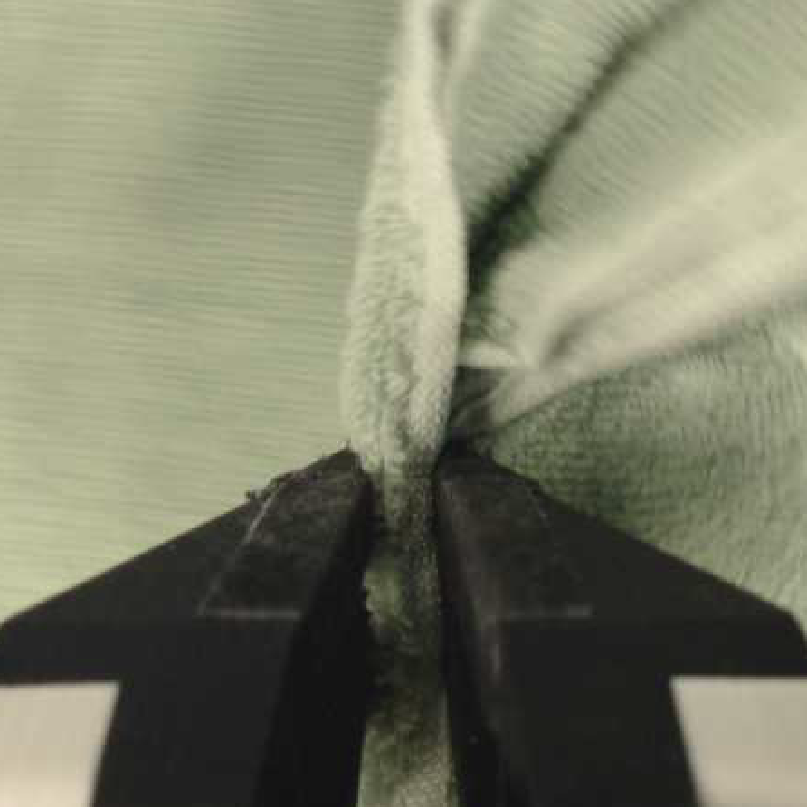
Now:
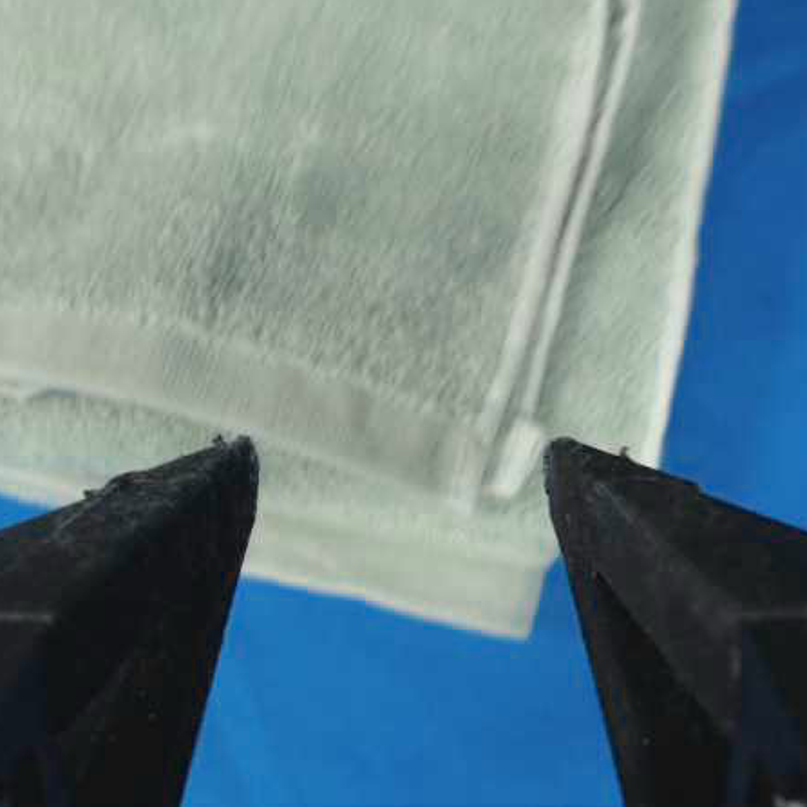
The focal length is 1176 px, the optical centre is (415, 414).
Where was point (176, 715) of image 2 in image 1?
on the gripper
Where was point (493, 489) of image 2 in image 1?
out of view
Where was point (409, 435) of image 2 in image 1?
out of view
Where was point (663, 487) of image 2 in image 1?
on the gripper
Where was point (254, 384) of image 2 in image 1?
out of view
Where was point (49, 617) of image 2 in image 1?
on the gripper
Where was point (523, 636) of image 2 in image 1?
out of view
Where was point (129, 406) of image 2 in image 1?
out of view
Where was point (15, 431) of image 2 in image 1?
out of view
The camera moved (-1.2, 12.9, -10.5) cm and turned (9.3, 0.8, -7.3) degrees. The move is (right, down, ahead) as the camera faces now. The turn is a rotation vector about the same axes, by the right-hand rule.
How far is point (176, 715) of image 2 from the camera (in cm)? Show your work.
In image 1: it moves with the camera, so can't triangulate
Depth ≈ 12.2 cm
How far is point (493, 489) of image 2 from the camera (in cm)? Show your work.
In image 1: out of view, so can't triangulate
Depth ≈ 28.8 cm
